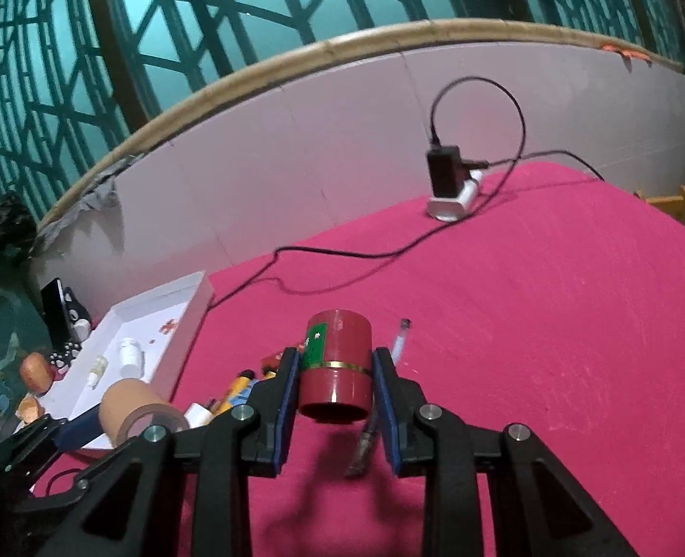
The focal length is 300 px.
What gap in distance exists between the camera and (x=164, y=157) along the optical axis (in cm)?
39.4

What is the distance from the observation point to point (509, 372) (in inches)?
7.45

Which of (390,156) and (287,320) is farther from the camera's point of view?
(390,156)

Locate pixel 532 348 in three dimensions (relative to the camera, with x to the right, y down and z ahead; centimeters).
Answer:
(15.0, 5.5, 19.6)

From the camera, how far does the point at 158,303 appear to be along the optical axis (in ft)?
1.466

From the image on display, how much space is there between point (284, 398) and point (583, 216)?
16.02 inches

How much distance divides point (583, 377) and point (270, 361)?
26.9cm

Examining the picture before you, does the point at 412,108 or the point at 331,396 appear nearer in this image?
the point at 331,396

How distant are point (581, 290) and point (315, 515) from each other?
28.9cm

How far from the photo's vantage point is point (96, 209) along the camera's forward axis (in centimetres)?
39.5

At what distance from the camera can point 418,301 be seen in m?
0.287

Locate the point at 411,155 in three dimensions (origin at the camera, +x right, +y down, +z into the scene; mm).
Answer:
(113, -201, 448)

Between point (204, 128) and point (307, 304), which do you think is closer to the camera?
point (307, 304)

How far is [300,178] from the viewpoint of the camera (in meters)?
0.448

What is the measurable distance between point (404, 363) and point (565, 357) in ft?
0.441

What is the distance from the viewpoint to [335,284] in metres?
0.358

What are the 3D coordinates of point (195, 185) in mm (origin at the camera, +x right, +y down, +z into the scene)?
(-239, -152, 428)

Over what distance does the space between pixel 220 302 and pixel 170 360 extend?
139 millimetres

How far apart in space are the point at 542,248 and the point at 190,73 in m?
0.758

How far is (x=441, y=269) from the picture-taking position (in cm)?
31.3

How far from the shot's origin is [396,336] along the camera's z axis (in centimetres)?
25.8

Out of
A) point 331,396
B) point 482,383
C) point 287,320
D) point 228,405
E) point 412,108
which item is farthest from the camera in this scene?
point 412,108

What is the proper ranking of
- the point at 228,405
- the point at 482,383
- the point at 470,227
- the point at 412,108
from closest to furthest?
the point at 482,383, the point at 228,405, the point at 470,227, the point at 412,108
